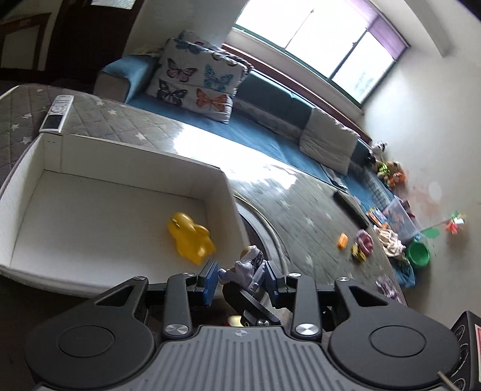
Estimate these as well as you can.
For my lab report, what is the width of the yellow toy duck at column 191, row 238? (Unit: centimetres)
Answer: Approximately 4.5 cm
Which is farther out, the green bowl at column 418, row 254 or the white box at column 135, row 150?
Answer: The green bowl
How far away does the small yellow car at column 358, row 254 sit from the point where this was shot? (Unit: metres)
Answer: Approximately 0.491 m
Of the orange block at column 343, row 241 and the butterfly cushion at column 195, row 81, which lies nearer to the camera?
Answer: The orange block
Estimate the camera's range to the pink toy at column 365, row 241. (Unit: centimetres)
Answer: Approximately 56.8 cm
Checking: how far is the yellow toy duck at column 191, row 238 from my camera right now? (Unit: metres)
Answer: Approximately 0.260 m
